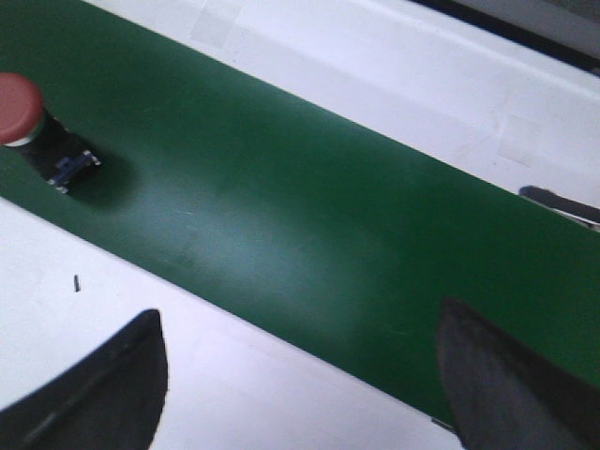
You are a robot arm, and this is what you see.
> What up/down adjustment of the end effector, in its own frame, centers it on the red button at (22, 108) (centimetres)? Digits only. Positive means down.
-4.0
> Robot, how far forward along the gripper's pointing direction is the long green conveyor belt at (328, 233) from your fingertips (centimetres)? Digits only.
17.1
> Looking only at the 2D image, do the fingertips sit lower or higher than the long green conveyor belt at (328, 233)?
lower
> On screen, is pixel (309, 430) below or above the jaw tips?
below
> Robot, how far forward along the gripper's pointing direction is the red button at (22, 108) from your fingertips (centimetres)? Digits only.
12.6
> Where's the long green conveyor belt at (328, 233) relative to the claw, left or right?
right
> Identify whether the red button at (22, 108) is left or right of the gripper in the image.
left
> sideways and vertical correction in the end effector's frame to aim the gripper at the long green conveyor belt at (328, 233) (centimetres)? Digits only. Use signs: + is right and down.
[1.6, 4.3]
